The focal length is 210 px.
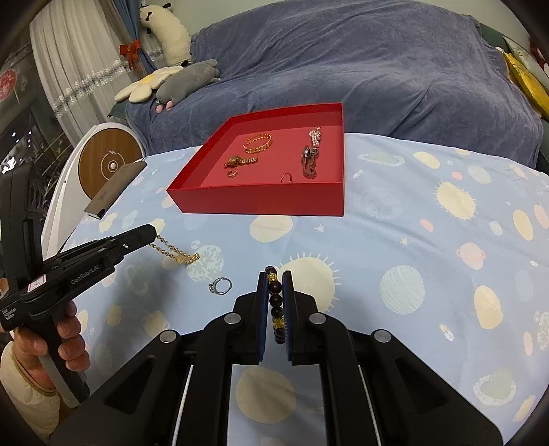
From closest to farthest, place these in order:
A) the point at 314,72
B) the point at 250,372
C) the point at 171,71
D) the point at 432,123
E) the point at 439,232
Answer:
the point at 250,372 < the point at 439,232 < the point at 432,123 < the point at 314,72 < the point at 171,71

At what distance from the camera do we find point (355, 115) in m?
0.64

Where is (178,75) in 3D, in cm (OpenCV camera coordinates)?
(-56.3, -86.0, 91.7)

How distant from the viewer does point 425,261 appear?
0.17m

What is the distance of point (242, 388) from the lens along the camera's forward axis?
0.14m

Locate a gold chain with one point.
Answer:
(175, 252)

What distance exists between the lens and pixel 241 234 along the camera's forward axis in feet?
0.82

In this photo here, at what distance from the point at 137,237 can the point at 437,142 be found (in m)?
0.87

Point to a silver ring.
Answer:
(220,285)

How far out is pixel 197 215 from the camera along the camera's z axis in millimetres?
295

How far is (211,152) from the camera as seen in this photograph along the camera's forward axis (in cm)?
36.9

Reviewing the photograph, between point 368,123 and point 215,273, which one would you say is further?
point 368,123

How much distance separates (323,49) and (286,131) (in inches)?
32.21

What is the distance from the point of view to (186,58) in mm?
1216

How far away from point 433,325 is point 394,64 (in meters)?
1.04

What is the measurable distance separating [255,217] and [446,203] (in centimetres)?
24.9

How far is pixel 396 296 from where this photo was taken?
158mm

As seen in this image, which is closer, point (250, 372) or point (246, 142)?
point (250, 372)

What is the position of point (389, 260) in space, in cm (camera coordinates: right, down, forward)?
(11.2, 3.6, 18.1)
